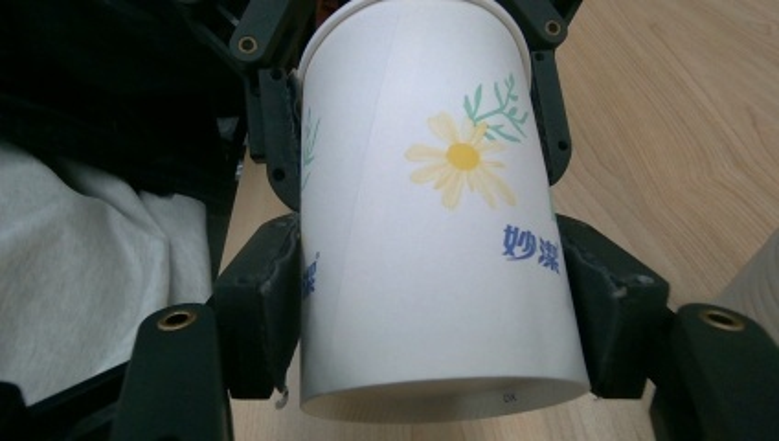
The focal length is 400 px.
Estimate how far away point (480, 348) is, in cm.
5.5
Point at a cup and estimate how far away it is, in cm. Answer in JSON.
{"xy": [432, 228], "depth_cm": 6.2}
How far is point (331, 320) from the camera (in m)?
0.062
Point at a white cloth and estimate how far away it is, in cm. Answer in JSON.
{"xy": [92, 248], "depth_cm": 25.5}
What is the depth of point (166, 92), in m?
0.333
